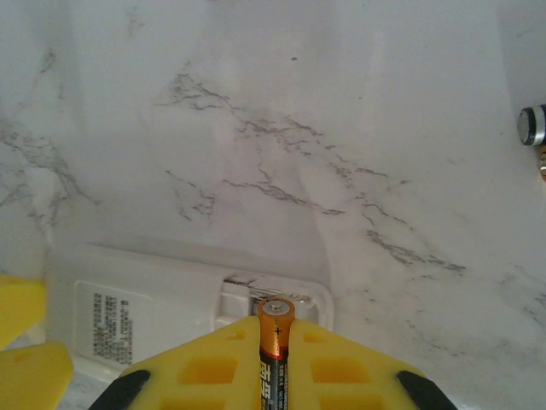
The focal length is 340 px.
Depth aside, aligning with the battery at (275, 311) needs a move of 0 millimetres right and 10 millimetres up.
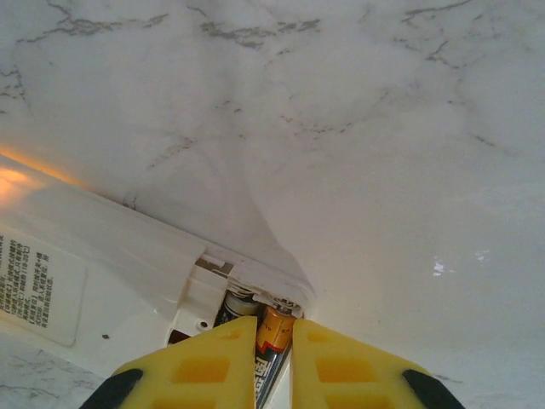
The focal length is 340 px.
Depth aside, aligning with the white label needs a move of 65 millimetres left and 14 millimetres up.
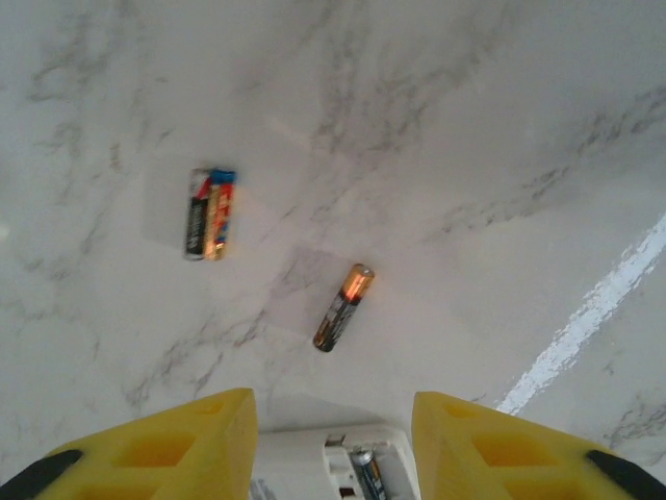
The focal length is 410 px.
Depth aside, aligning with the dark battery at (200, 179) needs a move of 61 millimetres left and 25 millimetres up.
